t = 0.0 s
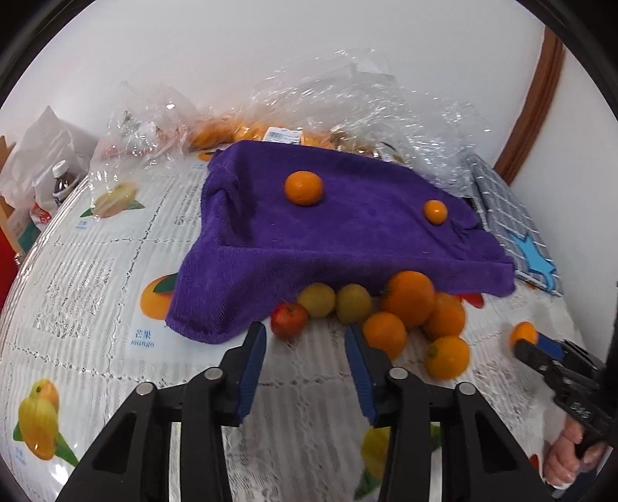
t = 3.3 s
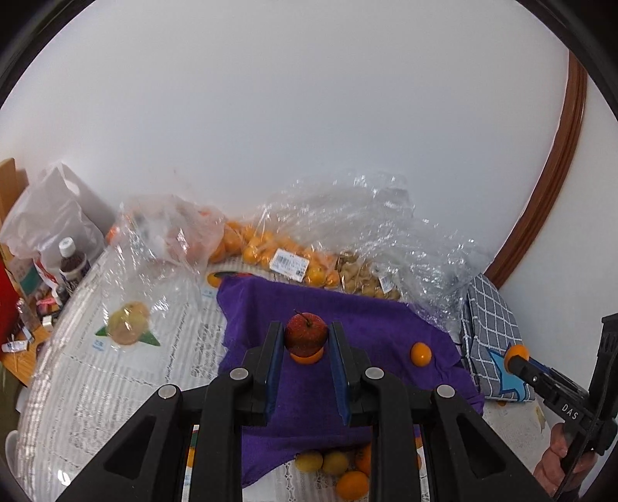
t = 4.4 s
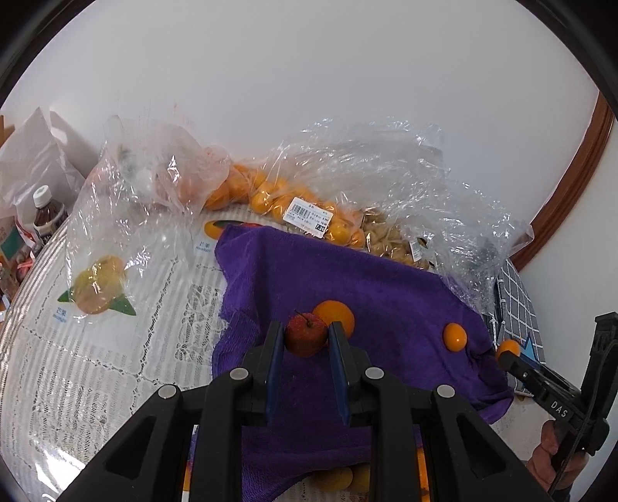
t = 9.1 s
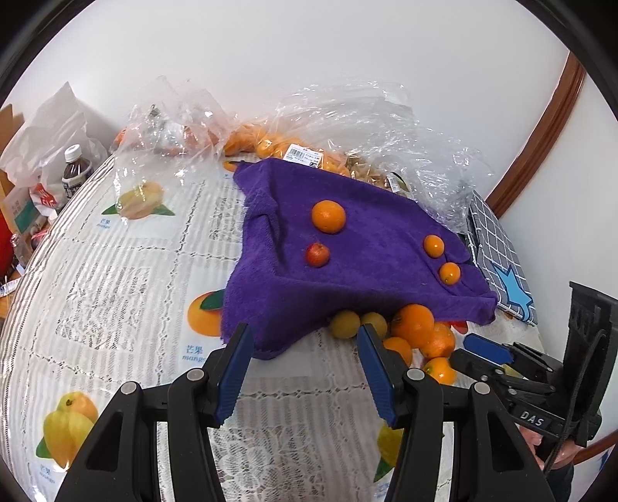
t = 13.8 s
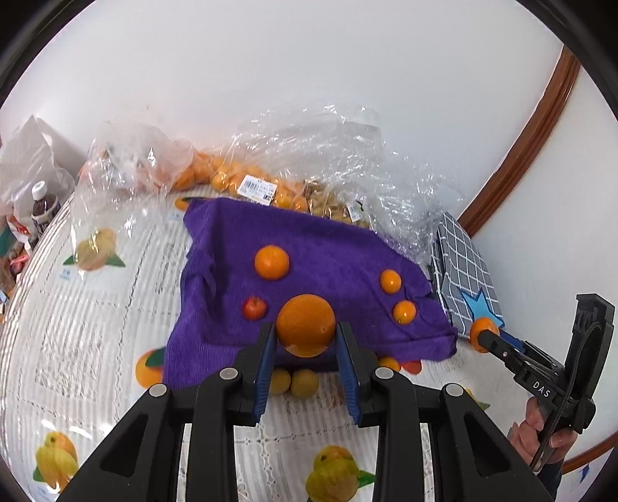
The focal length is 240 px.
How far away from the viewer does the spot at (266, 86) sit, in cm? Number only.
31.4

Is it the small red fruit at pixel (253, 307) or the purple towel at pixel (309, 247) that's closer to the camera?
small red fruit

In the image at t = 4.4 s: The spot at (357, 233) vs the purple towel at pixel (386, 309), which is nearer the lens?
purple towel at pixel (386, 309)

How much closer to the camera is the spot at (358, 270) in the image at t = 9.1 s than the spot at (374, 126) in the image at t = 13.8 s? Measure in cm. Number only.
15.0

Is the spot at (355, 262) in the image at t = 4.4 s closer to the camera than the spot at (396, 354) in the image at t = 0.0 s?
No.

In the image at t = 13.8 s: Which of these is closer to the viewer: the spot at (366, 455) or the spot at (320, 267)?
spot at (366, 455)

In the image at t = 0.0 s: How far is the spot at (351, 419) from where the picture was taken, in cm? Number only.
11.9

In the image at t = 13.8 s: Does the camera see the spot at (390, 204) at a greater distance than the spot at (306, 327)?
Yes.

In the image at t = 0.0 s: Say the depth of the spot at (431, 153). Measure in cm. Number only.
33.6

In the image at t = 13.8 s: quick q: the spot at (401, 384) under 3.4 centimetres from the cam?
No.

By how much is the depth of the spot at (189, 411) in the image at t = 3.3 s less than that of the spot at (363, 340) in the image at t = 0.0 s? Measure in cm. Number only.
3.6

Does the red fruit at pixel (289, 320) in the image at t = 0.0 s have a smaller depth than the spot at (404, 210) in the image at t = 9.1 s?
Yes.

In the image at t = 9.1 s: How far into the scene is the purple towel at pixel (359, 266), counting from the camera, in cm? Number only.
25.6

